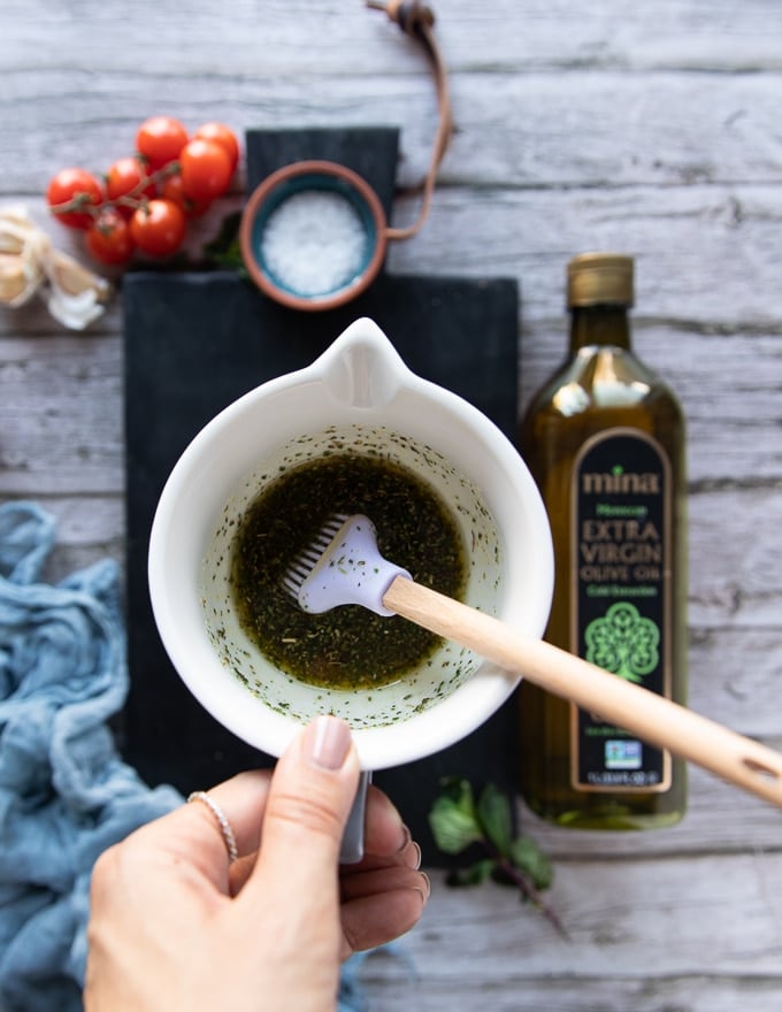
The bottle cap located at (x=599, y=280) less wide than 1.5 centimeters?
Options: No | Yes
No
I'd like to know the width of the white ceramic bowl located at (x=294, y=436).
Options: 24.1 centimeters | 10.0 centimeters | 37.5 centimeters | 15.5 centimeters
15.5 centimeters
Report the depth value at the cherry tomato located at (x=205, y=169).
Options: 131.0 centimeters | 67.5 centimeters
67.5 centimeters
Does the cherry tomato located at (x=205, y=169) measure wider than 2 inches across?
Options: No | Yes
No
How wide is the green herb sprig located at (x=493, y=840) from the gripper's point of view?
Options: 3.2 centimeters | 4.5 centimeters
4.5 centimeters
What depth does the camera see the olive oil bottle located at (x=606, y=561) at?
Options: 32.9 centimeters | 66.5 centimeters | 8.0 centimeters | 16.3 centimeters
66.5 centimeters
